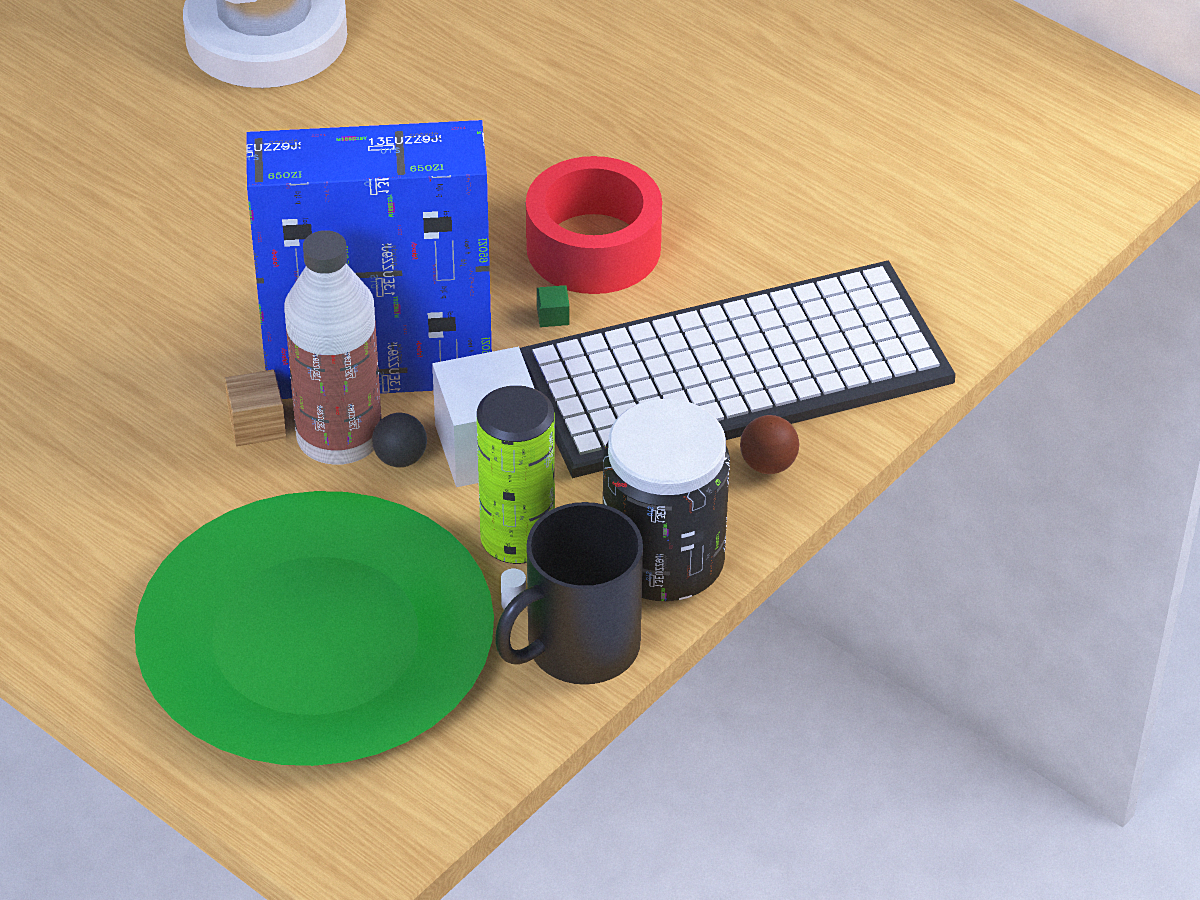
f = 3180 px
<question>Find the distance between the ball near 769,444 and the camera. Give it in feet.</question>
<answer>7.5</answer>
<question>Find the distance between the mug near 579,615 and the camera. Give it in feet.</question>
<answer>7.0</answer>
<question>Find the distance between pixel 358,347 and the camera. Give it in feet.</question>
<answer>7.3</answer>
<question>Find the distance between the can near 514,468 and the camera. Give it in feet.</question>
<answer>7.1</answer>
